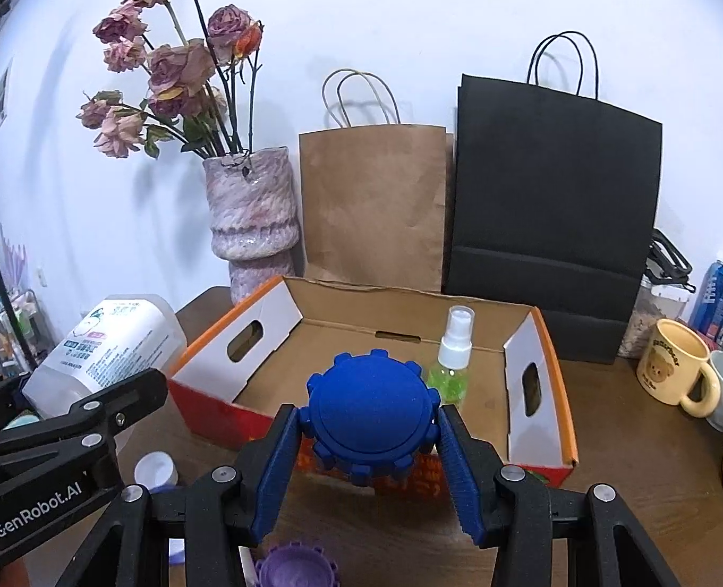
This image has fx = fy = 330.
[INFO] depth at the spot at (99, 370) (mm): 99
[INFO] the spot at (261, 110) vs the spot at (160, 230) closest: spot at (261, 110)
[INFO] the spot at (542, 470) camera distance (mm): 155
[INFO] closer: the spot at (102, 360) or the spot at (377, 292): spot at (102, 360)
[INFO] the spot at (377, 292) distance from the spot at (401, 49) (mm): 345
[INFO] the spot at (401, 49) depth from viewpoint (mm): 358
